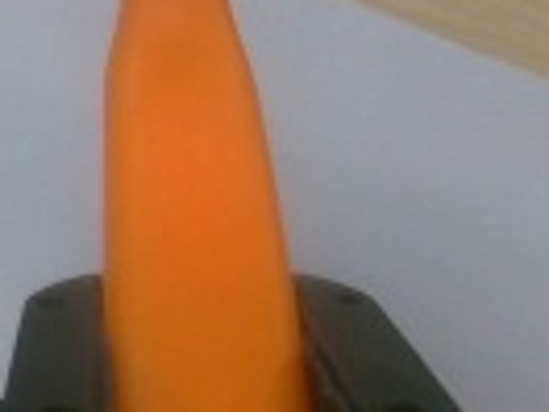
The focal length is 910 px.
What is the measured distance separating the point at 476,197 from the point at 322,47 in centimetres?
6.4

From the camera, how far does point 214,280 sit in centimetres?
8.8

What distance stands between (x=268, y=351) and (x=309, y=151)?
0.150 metres

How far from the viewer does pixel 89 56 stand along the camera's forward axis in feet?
0.829

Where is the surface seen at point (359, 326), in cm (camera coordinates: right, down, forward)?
(0.8, 1.2, 9.5)

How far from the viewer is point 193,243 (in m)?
0.088

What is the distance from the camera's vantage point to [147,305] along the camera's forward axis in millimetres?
87

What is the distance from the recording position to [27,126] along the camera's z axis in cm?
23.2

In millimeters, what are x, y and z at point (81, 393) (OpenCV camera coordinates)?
(-17, 17, 78)

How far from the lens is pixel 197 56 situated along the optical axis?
0.331 ft

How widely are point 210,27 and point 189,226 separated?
28 mm

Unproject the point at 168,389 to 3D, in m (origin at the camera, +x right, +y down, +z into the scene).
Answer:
(-0.010, 0.018, 0.085)

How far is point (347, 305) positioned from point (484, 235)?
0.128 m

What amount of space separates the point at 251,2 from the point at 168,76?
182 mm

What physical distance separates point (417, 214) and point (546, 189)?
0.033m

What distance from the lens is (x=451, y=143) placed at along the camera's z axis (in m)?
0.242

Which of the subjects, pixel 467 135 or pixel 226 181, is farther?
pixel 467 135

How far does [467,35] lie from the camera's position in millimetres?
305

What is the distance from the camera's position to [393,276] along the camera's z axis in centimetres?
21.1
